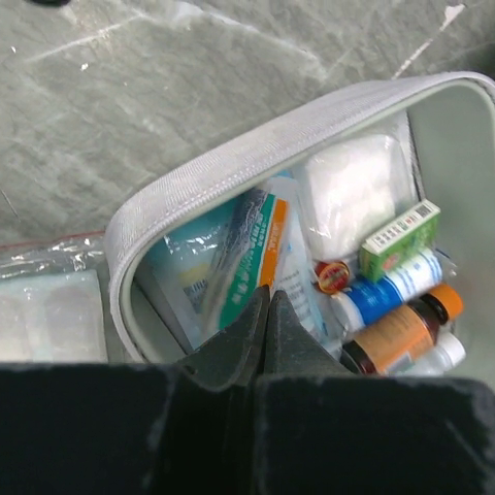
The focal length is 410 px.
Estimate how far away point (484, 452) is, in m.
0.030
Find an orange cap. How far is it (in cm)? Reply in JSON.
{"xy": [444, 293], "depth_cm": 30.7}
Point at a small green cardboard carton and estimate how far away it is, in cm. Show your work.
Pixel: (409, 232)
Opposite edges: (361, 267), (439, 214)
Apparent size = √((439 − 361)² + (267 − 214)²) = 94 px
Actual size ≈ 6.4 cm
Distance from the camera = focal length × actual size ÷ apparent size = 410 × 6.4 ÷ 94 = 27.9 cm
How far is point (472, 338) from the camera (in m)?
0.342
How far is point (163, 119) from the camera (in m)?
0.223
